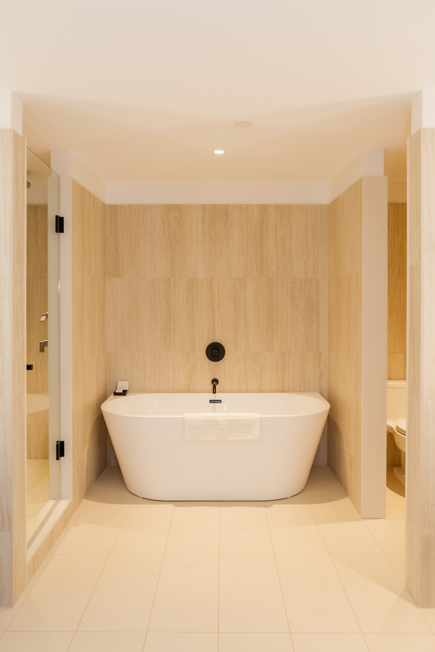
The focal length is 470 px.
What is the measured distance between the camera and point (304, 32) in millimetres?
1766

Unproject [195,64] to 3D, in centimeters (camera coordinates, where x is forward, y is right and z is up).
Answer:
(200, -9, 111)

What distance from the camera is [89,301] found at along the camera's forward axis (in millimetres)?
3635

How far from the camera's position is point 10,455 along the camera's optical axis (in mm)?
2244

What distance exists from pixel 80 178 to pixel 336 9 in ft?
7.42

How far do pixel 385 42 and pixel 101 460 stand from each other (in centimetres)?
354

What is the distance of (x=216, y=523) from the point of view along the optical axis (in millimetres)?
3090

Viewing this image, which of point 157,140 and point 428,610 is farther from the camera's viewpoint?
point 157,140

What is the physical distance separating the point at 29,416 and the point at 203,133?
195 cm

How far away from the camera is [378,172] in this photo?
10.4 ft

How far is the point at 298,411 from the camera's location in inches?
157

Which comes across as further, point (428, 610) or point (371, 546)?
point (371, 546)

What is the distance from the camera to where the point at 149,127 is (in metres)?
2.74

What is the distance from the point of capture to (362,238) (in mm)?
3170

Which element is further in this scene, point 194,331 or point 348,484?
point 194,331

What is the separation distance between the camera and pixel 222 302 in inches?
164

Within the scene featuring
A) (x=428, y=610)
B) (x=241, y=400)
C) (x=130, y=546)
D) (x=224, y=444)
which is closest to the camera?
(x=428, y=610)

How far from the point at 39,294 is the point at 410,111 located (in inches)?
91.8

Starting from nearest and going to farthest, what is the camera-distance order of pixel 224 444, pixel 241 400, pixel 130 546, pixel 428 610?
pixel 428 610
pixel 130 546
pixel 224 444
pixel 241 400

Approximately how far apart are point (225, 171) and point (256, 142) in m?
0.71

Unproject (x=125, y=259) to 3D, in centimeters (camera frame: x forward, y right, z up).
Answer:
(416, -81, 58)

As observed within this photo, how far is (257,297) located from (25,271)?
2.19 metres

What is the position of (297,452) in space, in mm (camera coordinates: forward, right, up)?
(3346, 565, -897)
